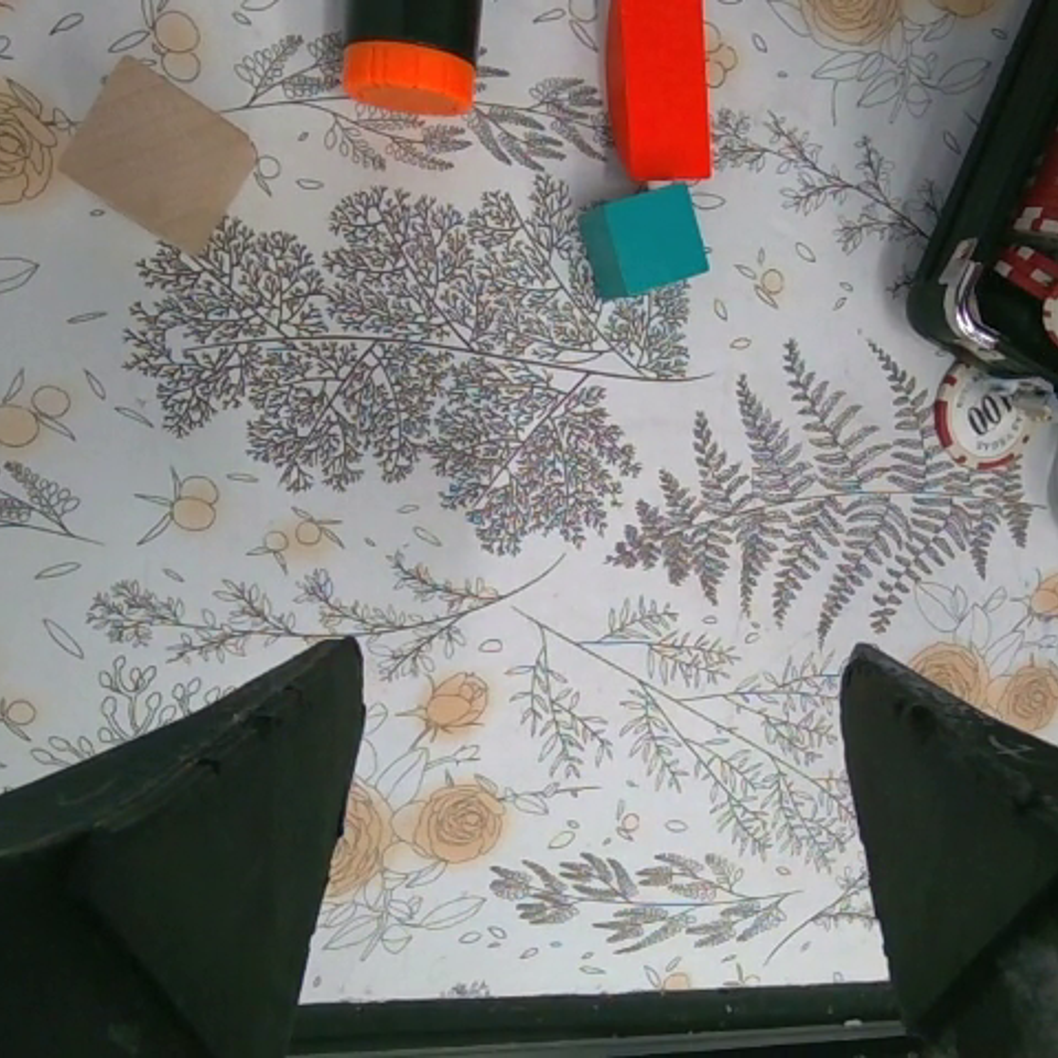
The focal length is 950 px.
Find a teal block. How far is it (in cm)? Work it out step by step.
Pixel: (640, 232)
Edges: (630, 198), (655, 287)
Size in pixels = √((655 − 630)² + (287 − 198)²) = 92 px
Actual size ≈ 2.4 cm
Depth = focal length × actual size / size in pixels = 950 × 2.4 / 92 = 24.8 cm
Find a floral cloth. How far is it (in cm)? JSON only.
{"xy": [80, 463], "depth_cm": 24.5}
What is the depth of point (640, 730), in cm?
30.8
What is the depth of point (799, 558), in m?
0.31
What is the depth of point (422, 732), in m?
0.29
